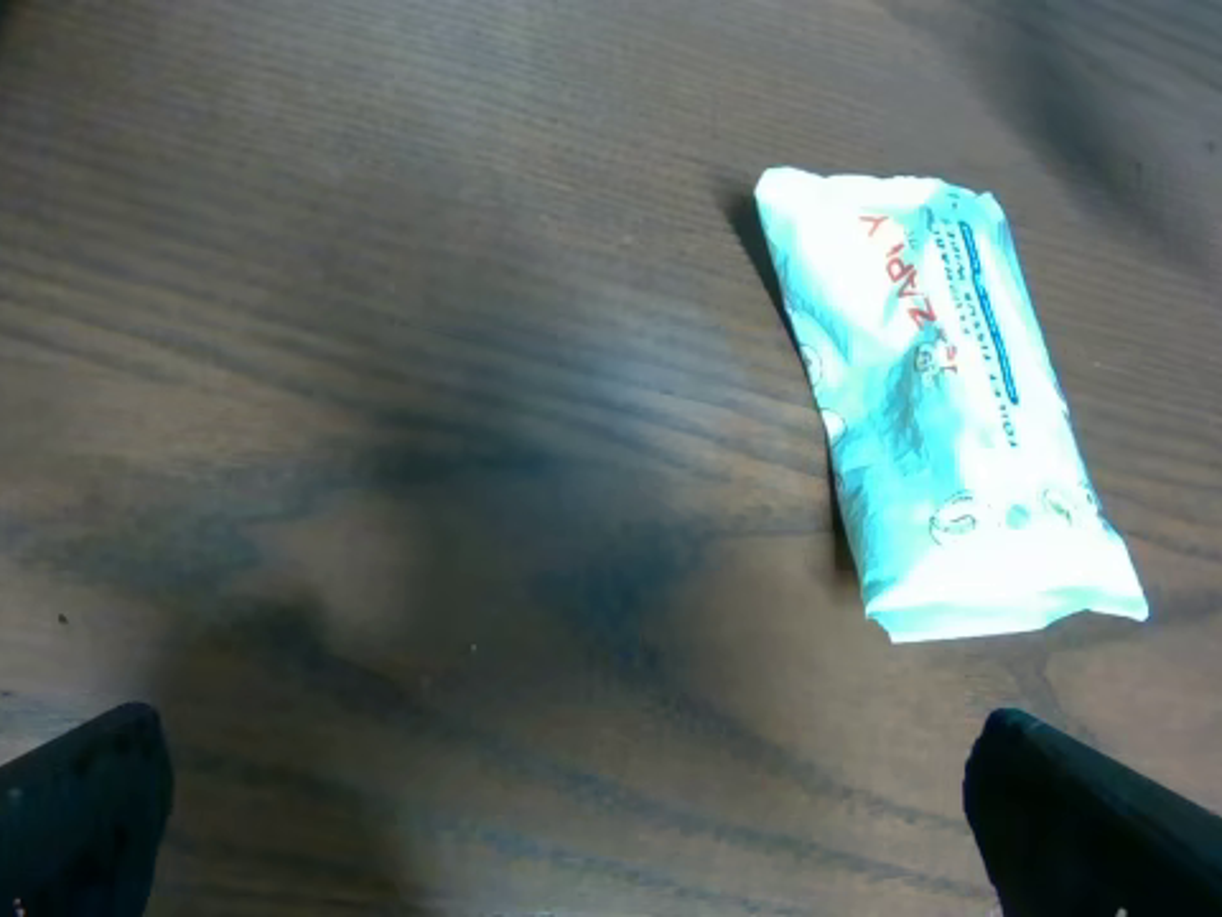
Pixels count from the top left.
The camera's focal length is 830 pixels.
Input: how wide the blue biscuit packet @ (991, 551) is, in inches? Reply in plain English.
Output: A grasp on the blue biscuit packet @ (991, 551) requires a jaw opening of about 2.1 inches.
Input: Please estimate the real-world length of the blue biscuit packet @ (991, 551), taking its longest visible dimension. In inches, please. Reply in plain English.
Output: Tip to tip, the blue biscuit packet @ (991, 551) measures about 4.5 inches.
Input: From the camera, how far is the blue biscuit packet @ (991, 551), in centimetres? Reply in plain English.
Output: The blue biscuit packet @ (991, 551) appears at a camera distance of 18.1 centimetres.
